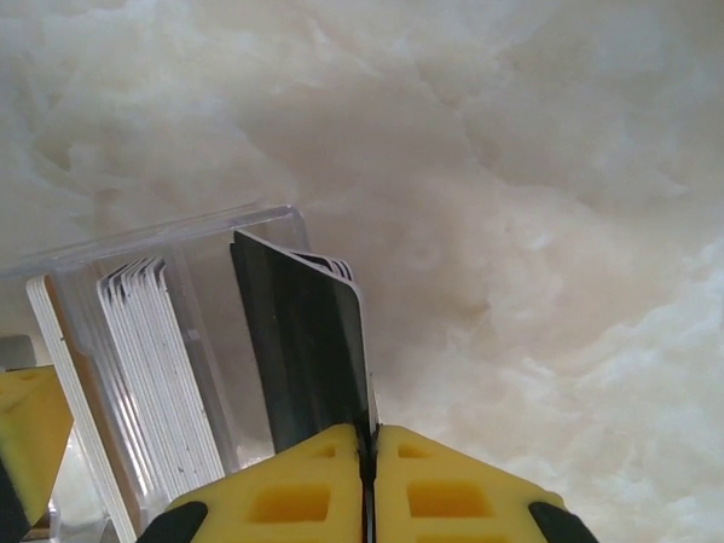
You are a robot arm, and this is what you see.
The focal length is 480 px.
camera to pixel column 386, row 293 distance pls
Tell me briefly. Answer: About 16.9 cm.
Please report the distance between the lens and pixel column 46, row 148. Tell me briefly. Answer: Depth: 16.3 cm.
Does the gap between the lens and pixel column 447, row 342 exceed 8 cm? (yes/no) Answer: Yes
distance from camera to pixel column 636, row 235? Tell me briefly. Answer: Pixel column 636, row 235 sits about 16.2 cm away.
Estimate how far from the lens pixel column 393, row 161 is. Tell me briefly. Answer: 16.0 cm, roughly.
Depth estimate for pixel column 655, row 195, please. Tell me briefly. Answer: Estimated at 16.0 cm.
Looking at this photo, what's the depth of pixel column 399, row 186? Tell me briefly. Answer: It's 16.2 cm away.
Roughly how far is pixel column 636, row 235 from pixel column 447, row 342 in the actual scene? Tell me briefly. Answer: Best guess: 7.5 cm.
